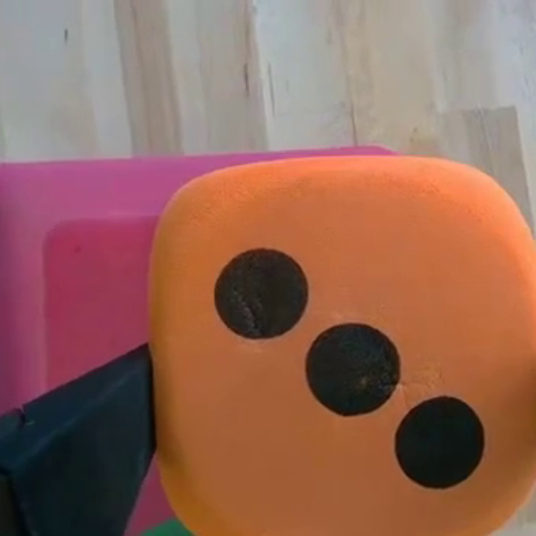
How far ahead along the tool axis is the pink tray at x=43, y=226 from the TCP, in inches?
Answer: About 5.1 inches
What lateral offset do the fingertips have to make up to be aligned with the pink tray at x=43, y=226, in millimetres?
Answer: Left 133 millimetres
